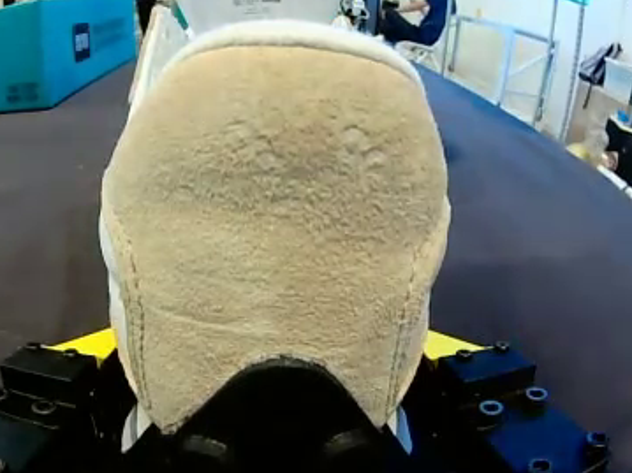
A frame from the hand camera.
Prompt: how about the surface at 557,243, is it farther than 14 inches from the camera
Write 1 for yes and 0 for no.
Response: 0

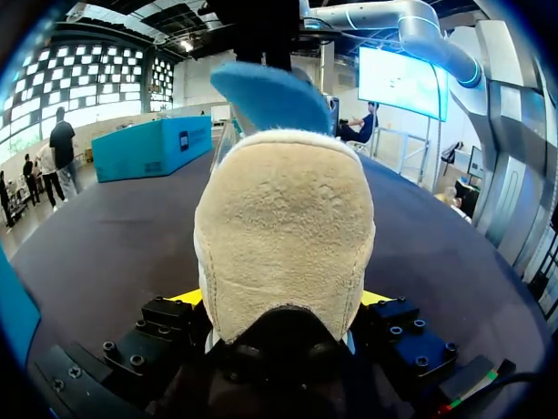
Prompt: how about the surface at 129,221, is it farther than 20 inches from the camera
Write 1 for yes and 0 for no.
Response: 0

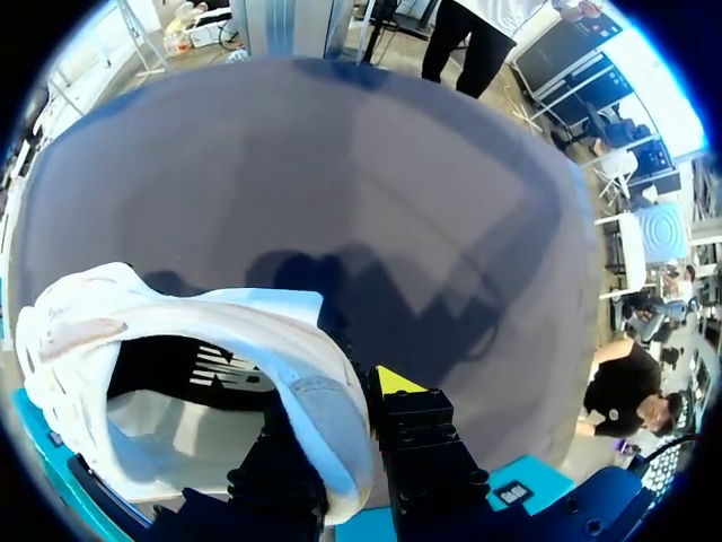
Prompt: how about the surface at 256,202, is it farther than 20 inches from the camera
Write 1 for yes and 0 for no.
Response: 0

